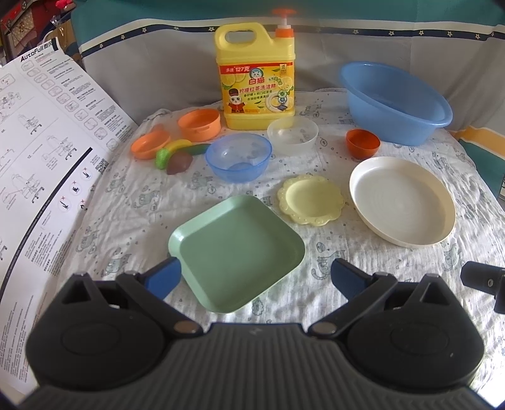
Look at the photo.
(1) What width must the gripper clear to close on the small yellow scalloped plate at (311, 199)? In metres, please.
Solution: 0.100 m
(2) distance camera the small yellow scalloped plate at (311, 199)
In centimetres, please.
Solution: 33.6 cm
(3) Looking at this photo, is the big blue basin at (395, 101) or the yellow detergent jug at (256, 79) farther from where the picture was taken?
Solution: The big blue basin
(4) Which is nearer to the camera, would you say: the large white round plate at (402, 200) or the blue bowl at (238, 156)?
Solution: The large white round plate
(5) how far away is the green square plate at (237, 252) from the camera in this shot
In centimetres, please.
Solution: 28.8 cm
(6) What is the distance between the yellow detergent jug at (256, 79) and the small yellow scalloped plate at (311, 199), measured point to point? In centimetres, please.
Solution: 24.7 cm
